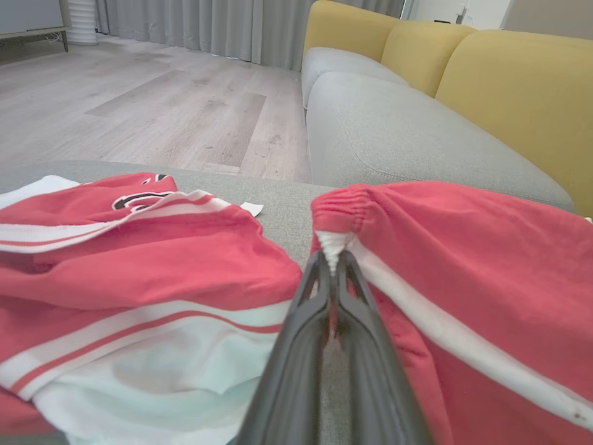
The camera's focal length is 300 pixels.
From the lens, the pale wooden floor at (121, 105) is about 1.570 m away.
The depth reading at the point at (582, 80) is 0.693 m.
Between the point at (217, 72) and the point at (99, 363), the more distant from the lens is the point at (217, 72).
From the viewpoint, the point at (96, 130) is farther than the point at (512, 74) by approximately 0.348 m.
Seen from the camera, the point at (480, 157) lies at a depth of 0.652 m.
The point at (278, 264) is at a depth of 0.144 m.
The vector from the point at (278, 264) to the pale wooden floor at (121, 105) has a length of 1.755 m.
